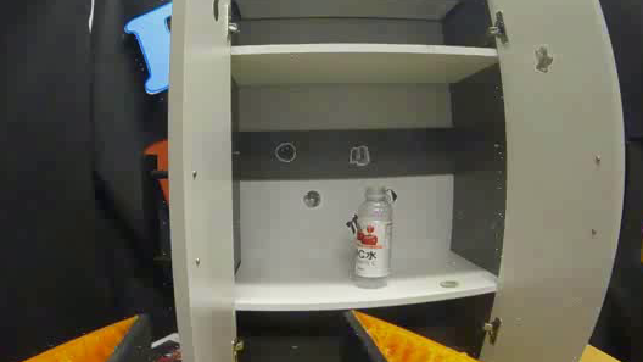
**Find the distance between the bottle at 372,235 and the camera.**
~64.8 centimeters

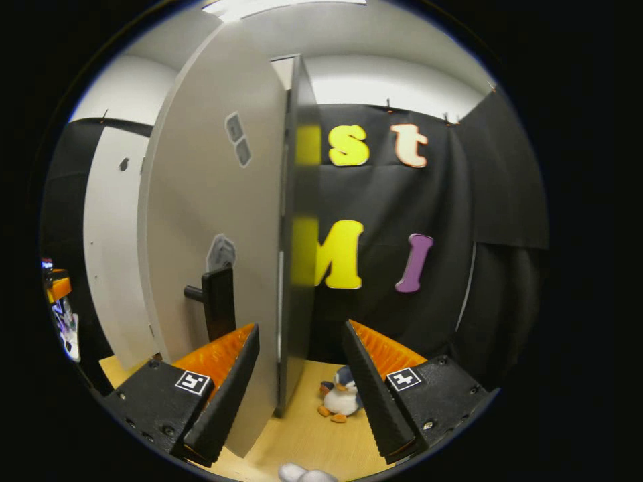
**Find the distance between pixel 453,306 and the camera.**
~81.1 centimeters

